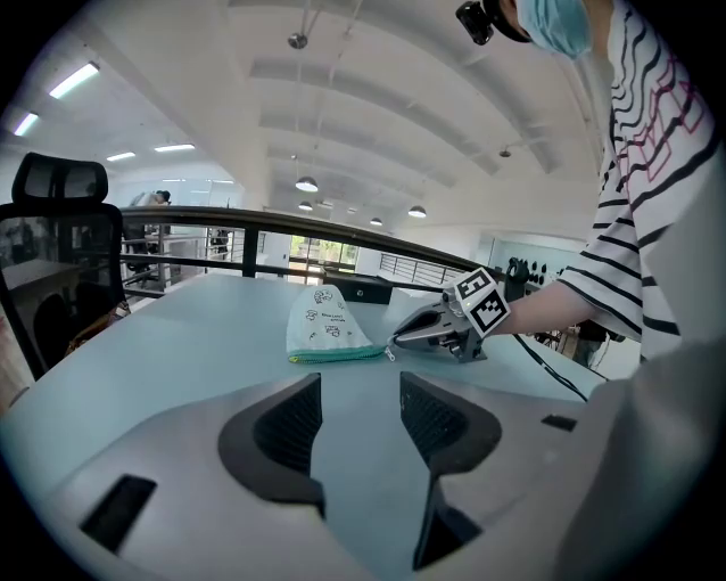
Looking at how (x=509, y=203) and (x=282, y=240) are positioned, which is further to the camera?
(x=282, y=240)

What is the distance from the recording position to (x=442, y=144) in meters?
3.138

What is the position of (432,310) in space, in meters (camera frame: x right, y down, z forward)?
(0.133, 0.038, 0.312)

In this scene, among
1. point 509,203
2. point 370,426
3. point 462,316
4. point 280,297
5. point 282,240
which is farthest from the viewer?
point 282,240

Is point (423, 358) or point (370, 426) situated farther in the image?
point (423, 358)

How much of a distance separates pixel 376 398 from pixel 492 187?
576.2cm

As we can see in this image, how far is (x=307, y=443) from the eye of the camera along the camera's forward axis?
71 mm

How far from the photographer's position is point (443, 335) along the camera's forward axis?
0.260m

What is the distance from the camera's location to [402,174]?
455.5 centimetres

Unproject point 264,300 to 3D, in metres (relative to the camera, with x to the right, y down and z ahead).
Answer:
(-0.268, 0.026, 0.431)

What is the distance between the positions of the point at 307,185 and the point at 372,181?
237.5 cm

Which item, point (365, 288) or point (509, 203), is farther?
point (509, 203)

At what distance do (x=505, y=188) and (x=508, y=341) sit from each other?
5.184 meters

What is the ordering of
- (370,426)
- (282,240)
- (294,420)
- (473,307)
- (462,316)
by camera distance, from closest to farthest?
(294,420)
(370,426)
(473,307)
(462,316)
(282,240)

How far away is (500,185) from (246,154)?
21.015ft

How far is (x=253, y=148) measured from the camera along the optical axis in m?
3.049

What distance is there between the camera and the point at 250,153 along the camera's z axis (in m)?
3.077

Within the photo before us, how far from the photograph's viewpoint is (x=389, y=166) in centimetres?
430.5

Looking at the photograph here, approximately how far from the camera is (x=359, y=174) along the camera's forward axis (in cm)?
476.3

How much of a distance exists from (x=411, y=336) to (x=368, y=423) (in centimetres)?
15.8

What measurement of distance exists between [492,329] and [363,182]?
6142 millimetres

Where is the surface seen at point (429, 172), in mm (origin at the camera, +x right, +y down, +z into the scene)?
(1919, -3397, 4226)

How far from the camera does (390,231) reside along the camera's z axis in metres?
6.816
